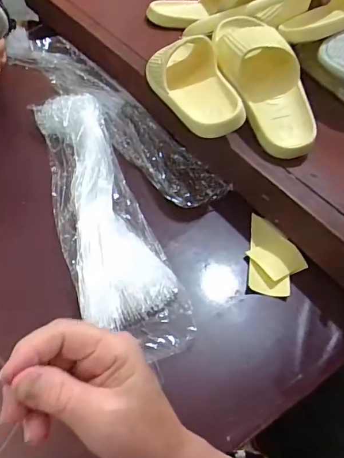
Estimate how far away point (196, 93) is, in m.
0.581
